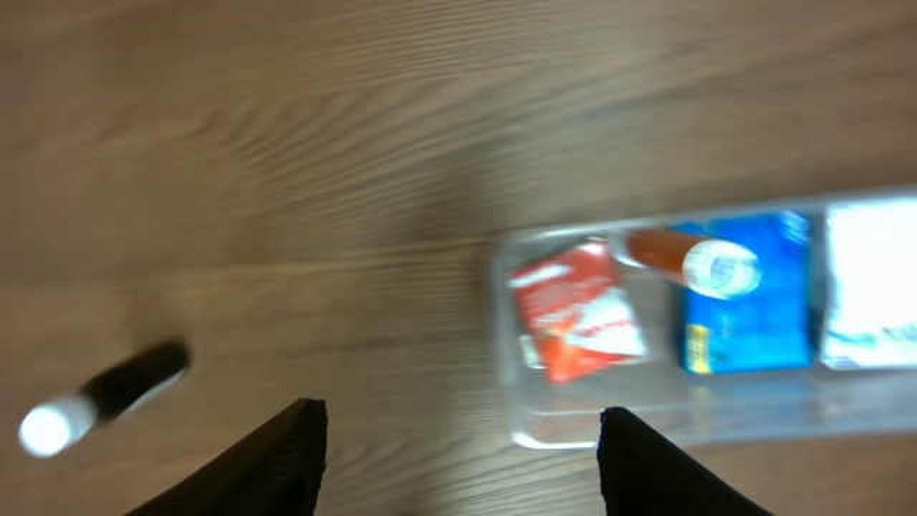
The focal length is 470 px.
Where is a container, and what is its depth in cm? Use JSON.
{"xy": [813, 402], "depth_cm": 35.9}
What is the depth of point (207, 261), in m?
0.38
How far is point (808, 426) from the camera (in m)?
0.36
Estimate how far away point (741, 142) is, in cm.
33.3
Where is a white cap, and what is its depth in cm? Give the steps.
Pixel: (59, 422)
Endpoints: (45, 403), (70, 444)
Apparent span = √((70 − 45)² + (444 − 403)²) = 48 px
Actual span ≈ 3.0 cm
Distance = focal length × actual span ÷ apparent span = 470 × 3.0 ÷ 48 = 29.4 cm
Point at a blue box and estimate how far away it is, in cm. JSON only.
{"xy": [747, 330], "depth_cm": 31.5}
